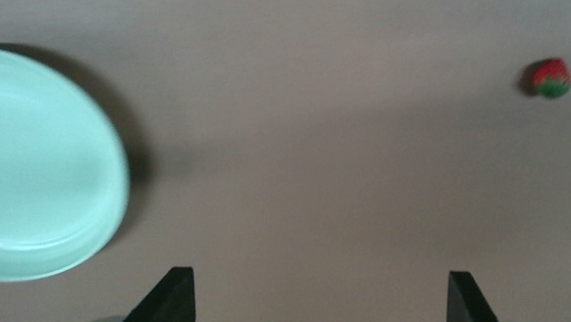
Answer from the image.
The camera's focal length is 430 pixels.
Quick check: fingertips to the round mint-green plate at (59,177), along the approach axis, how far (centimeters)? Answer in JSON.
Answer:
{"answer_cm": 19.4}
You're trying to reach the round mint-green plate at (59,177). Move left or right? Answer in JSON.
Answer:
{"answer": "left"}
